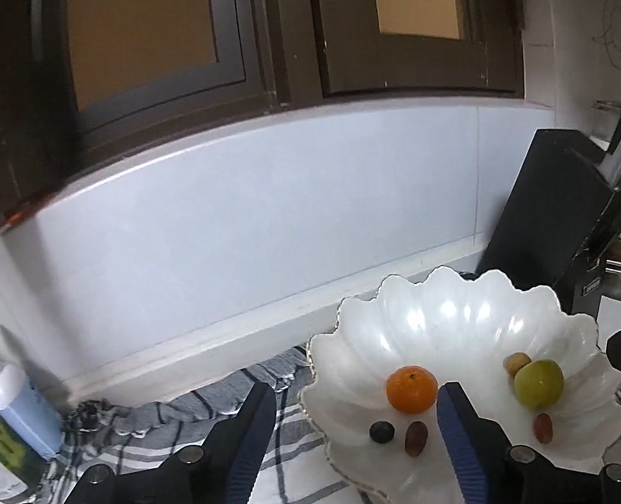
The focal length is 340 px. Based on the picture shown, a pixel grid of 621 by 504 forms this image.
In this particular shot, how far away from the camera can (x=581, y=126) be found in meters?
0.413

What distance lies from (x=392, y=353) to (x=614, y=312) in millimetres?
333

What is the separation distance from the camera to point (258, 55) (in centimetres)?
39.6

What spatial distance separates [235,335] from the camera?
0.365 metres

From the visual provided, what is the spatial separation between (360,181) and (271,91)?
6.89 inches

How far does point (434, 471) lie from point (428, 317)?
0.175 metres

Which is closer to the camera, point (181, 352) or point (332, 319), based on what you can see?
point (181, 352)

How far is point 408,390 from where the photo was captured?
0.859ft

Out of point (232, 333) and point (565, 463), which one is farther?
point (232, 333)

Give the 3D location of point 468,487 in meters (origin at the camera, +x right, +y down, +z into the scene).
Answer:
(0.040, 0.060, 0.066)

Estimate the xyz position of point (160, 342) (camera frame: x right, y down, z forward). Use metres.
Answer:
(-0.172, 0.095, 0.349)

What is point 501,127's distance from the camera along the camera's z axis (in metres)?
0.390

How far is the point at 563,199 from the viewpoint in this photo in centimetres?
26.5

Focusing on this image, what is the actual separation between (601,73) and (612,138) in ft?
1.182

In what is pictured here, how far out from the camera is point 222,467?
0.225ft

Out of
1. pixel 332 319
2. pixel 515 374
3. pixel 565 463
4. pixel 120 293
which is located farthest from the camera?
pixel 332 319

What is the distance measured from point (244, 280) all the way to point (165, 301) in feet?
0.293

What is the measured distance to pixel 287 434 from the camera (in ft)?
0.934

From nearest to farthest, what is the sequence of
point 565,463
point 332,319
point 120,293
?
point 565,463, point 120,293, point 332,319

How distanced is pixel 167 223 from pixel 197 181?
4.8cm

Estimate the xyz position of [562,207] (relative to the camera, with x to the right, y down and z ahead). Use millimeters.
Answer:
(244, -54, 269)

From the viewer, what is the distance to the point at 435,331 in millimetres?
348

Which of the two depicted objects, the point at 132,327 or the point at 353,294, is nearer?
the point at 132,327
